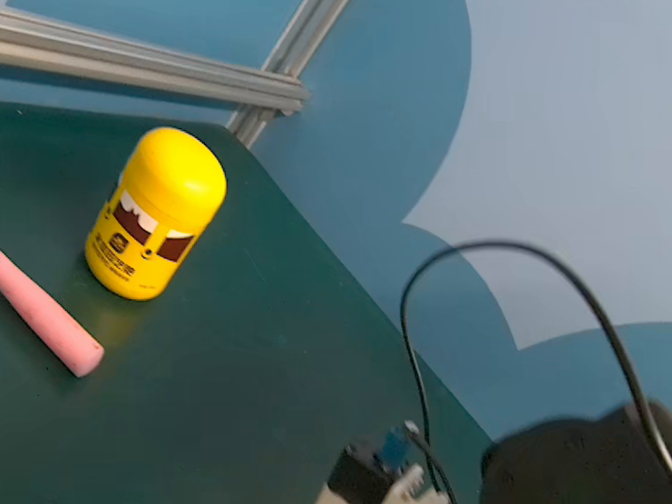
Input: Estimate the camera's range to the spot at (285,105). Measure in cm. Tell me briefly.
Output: The spot at (285,105) sits about 76.3 centimetres away.
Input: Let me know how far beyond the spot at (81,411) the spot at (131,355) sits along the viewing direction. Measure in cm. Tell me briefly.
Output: About 5.8 centimetres.
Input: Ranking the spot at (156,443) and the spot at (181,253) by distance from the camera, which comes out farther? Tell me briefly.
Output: The spot at (181,253) is the farther one.
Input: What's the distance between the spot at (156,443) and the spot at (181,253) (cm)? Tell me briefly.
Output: 13.2 centimetres or so.
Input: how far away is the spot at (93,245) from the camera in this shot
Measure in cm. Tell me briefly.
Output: Roughly 43.0 centimetres.
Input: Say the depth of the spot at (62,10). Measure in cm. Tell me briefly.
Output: Its depth is about 51.0 centimetres.
